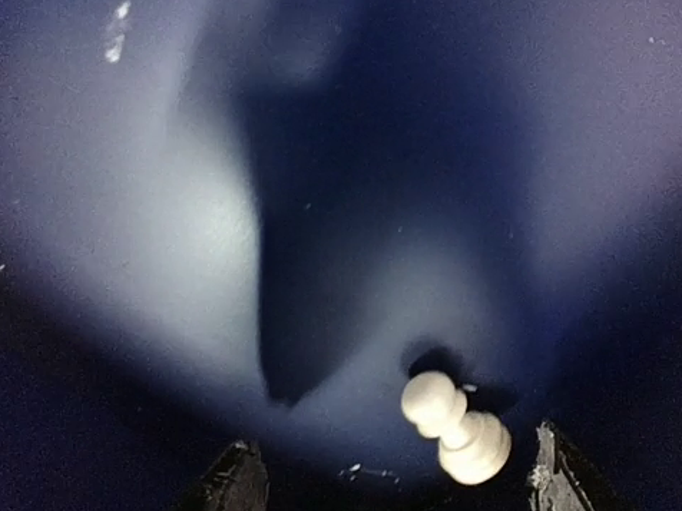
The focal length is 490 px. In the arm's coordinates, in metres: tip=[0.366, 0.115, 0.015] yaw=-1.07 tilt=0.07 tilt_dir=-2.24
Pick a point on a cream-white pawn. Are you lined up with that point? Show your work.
Cream-white pawn: pixel (474, 443)
Spot straight below the gripper: (394, 410)
Error right in the picture: about 0.018 m
Error up in the picture: about -0.001 m
Picture right, in the arm's axes = (cos(yaw), sin(yaw)) = (cos(-1.07), sin(-1.07)) = (0.480, -0.877)
Picture up, in the arm's axes = (-sin(yaw), cos(yaw)) = (0.877, 0.480)
Move = error right * picture right + error up * picture up = 0.018 * (0.480, -0.877) + (-0.001) * (0.877, 0.480) = (0.008, -0.016) m
Target = tip + move = (0.366, 0.115) + (0.008, -0.016) = (0.374, 0.099) m
Distance to move = sqrt(0.008^2 + (-0.016)^2) = 0.018 m
Lined up (within 0.02 m)? 0.018 < 0.02, so yes
